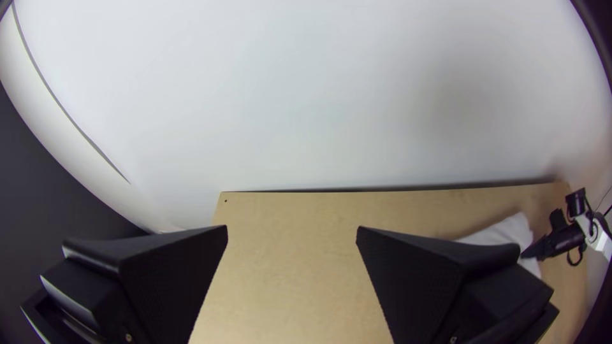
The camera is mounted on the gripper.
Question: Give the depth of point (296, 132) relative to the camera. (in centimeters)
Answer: Depth: 38.0 cm.

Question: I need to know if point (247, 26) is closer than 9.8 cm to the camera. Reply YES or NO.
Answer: NO

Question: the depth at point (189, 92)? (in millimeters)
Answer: 319 mm, roughly.

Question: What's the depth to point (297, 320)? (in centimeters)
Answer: It's about 34.4 cm away.

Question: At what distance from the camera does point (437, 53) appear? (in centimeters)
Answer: Estimated at 22.1 cm.

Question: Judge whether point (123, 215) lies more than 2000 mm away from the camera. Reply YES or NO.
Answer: NO

